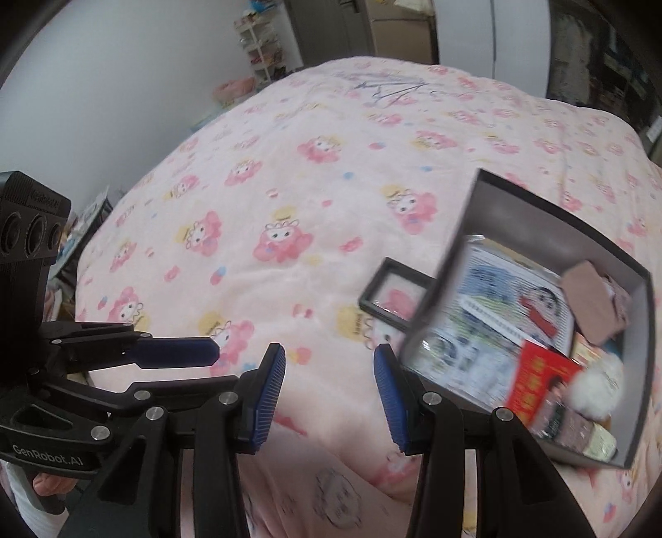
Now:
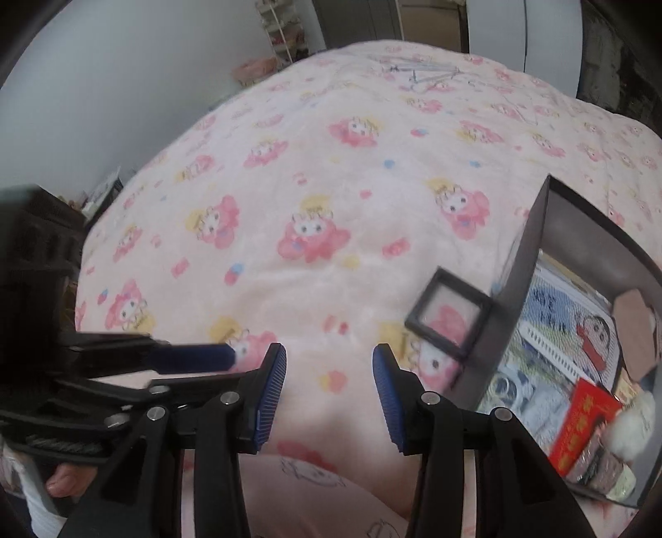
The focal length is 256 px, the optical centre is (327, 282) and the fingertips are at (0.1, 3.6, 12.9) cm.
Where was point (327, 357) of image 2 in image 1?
[294, 336]
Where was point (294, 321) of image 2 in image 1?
[268, 310]
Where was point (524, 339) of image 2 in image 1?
[464, 310]
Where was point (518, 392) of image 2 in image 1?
[459, 354]
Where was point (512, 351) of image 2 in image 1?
[452, 320]
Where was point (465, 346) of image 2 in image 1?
[412, 321]
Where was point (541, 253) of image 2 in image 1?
[482, 238]
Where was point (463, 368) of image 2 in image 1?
[409, 338]
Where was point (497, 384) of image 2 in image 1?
[438, 346]
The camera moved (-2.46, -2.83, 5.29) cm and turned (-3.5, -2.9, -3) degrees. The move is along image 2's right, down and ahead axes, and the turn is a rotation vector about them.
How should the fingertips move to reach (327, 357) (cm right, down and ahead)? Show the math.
In image 1: (294, 336)
Lens distortion: small
With the camera's turn undone = (294, 336) rotated by (3.5, 2.9, 3) degrees = (305, 318)
Disparity in y = 318 - 357 = -39 px
Pixels from centre = 318 - 282 = 36 px
Depth = (focal length * move down - pixels from centre * move ahead) / disparity = (256 * (-2.83) - 36 * 5.29) / (-39) = (-724.48 - 190.44) / (-39) = -914.92 / (-39) = 23.5 cm
Right of the camera = (x - centre x) * depth / focal length = (327 - 327) * 23.5 / 256 = 0.0 cm
Down from the camera = (y - centre y) * depth / focal length = (357 - 282) * 23.5 / 256 = 6.9 cm
From the fingertips = (right, down, depth) - fingertips = (0.0, 6.9, 23.5) - (0.1, 3.6, 12.9) = (-0.1, 3.3, 10.6) cm
Would the fingertips close on that exact spot? no
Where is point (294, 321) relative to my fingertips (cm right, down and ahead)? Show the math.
In image 1: (268, 310)
Lens distortion: small
With the camera's turn undone = (268, 310) rotated by (3.5, 2.9, 3) degrees = (281, 291)
Disparity in y = 291 - 321 = -30 px
Pixels from centre = 291 - 282 = 9 px
Depth = (focal length * move down - pixels from centre * move ahead) / disparity = (256 * (-2.83) - 9 * 5.29) / (-30) = (-724.48 - 47.61) / (-30) = -772.09 / (-30) = 25.7 cm
Right of the camera = (x - centre x) * depth / focal length = (294 - 327) * 25.7 / 256 = -3.3 cm
Down from the camera = (y - centre y) * depth / focal length = (321 - 282) * 25.7 / 256 = 3.9 cm
From the fingertips = (right, down, depth) - fingertips = (-3.3, 3.9, 25.7) - (0.1, 3.6, 12.9) = (-3.4, 0.3, 12.8) cm
Would the fingertips close on that exact spot? no
